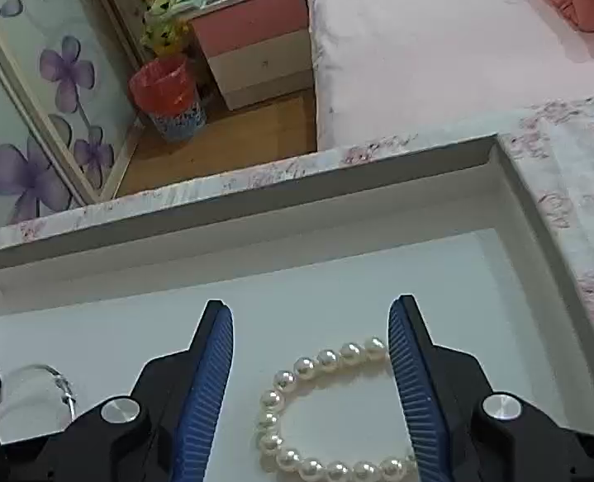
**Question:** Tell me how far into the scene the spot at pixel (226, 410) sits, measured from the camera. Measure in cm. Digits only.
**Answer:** 20.1

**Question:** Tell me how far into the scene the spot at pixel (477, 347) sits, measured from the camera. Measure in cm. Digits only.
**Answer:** 18.6

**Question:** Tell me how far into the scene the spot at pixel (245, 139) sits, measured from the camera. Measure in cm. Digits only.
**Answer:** 182.0

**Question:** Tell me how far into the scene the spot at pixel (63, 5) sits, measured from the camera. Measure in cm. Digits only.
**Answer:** 164.6

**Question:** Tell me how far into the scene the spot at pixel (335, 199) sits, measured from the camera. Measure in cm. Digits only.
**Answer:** 24.7

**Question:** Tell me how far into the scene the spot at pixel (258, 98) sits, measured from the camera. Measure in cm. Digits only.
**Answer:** 196.0

